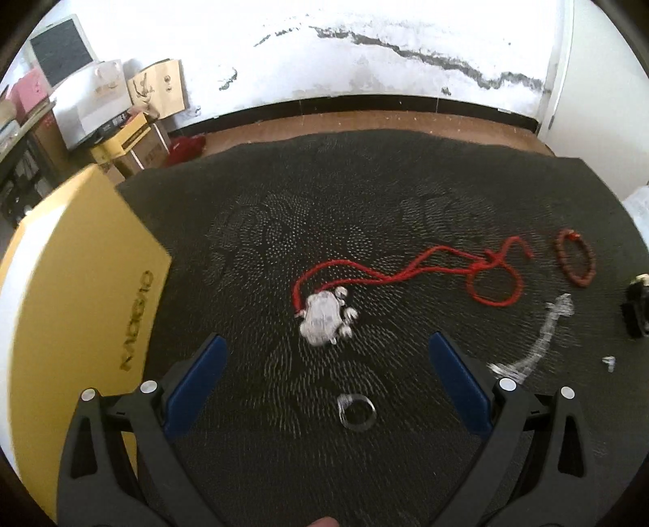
* **the surface at <354, 387> depth from viewpoint:** 4.4 inches
* **distance to the surface at <235, 111> minus distance to the surface at <209, 405>:** 42.2 inches
* **the surface at <506, 256> / the surface at <335, 403> distance:** 5.7 inches
* **the surface at <473, 129>–the surface at <235, 111> distance:** 53.8 inches
* **the surface at <209, 405> to the surface at <354, 387> dist:** 3.1 inches
* **depth of the surface at <310, 289>:** 5.7 inches
